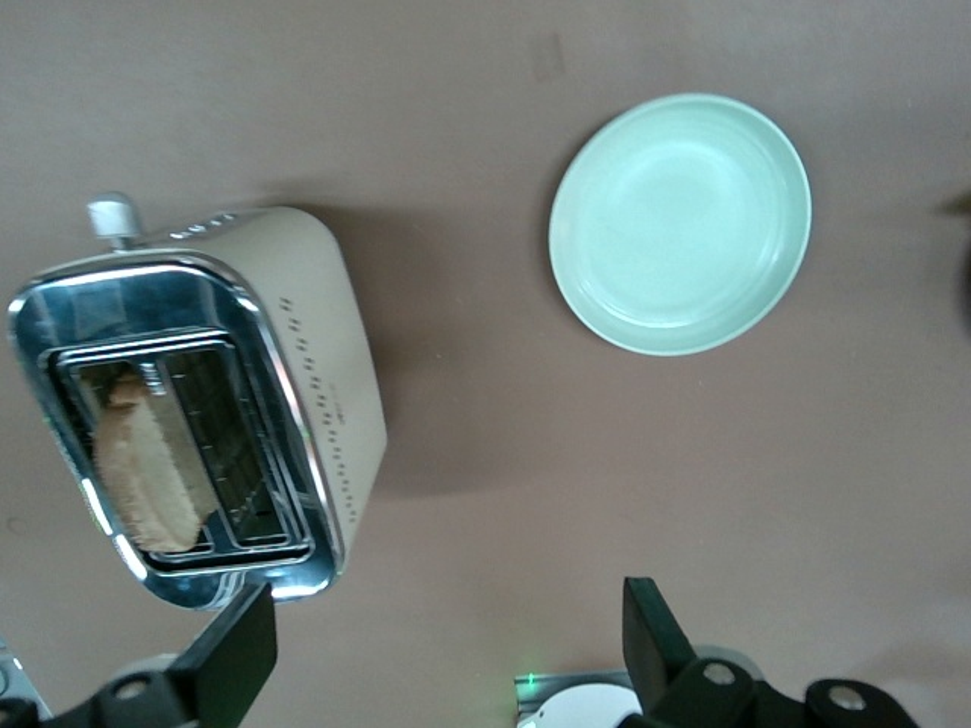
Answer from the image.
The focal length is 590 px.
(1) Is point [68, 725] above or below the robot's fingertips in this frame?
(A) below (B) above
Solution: A
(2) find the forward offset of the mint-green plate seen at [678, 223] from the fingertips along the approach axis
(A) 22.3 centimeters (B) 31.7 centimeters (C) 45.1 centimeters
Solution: B
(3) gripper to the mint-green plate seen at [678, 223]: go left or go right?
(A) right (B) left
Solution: A
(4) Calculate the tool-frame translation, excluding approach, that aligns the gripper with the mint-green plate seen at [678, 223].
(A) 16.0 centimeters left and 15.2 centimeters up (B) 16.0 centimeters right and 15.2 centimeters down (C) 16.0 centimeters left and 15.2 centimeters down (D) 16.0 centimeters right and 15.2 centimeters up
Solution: D
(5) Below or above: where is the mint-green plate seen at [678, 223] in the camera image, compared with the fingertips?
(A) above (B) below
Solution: A
